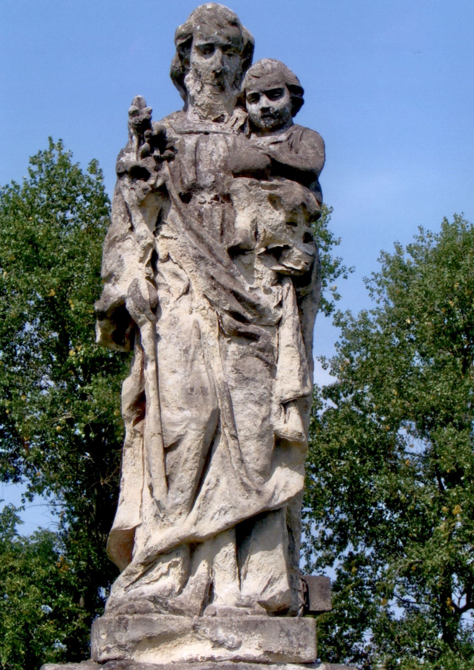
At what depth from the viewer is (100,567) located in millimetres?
19875

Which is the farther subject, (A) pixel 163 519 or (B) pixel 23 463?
(B) pixel 23 463

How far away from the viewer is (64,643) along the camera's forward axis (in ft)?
62.2

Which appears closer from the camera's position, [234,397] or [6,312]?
[234,397]

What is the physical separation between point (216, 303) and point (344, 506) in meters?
15.8

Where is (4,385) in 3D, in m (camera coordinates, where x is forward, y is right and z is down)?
(20.59, -4.71, 1.01)

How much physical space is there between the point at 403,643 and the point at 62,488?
24.5ft

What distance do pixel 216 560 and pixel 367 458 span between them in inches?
628

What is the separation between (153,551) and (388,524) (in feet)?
52.3

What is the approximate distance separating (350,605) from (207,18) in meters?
14.8

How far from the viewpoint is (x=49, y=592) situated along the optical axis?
1880cm

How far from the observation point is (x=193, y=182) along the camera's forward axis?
22.6ft

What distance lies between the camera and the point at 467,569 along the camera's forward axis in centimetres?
1897

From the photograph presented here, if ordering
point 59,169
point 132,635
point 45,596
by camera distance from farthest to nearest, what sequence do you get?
1. point 59,169
2. point 45,596
3. point 132,635

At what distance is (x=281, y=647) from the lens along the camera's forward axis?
18.6 ft

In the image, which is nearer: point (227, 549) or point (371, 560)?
point (227, 549)

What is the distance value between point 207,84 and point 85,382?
1453 cm

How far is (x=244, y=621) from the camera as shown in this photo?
5656 millimetres

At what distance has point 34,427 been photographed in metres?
19.6

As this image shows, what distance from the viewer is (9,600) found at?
17797 millimetres

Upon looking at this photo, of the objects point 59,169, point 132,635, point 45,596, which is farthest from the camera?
point 59,169

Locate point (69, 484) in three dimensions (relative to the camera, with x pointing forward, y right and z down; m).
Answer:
(20.81, -3.43, 3.05)

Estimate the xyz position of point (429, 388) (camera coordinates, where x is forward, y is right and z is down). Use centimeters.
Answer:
(2089, 397, 110)
